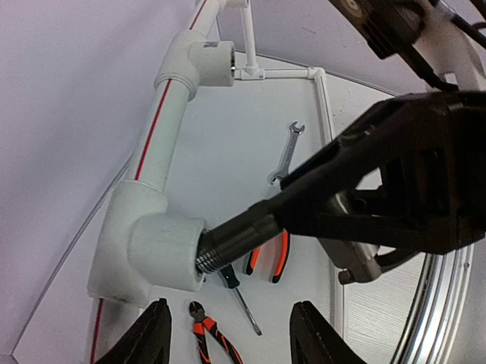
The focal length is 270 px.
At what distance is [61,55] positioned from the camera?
39.7cm

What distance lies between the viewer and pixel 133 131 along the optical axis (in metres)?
0.67

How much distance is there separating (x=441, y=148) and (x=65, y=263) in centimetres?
70.0

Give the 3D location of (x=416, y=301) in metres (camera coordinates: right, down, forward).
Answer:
(0.333, 0.230, 0.422)

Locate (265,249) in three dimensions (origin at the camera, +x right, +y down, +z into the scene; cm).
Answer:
(4.3, 12.9, 51.5)

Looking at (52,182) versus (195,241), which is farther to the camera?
(52,182)

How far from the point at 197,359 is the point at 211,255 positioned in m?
0.41

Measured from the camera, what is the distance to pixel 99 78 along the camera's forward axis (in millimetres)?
505

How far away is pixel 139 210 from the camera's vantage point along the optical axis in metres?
0.14

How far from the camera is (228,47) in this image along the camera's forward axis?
0.635 feet

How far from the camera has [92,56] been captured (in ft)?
1.52

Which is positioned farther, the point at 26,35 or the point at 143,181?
the point at 26,35

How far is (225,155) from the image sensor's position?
0.63 m

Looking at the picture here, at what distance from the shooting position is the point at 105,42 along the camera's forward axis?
0.48 meters

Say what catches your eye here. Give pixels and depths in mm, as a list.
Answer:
- pipe (164, 124): 168 mm
- black tap (243, 230): 127 mm
- pliers (282, 255): 486 mm
- white elbow fitting (146, 245): 128 mm

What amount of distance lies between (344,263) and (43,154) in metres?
0.55

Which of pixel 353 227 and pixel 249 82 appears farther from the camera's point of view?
pixel 249 82

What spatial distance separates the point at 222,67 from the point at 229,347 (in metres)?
0.43
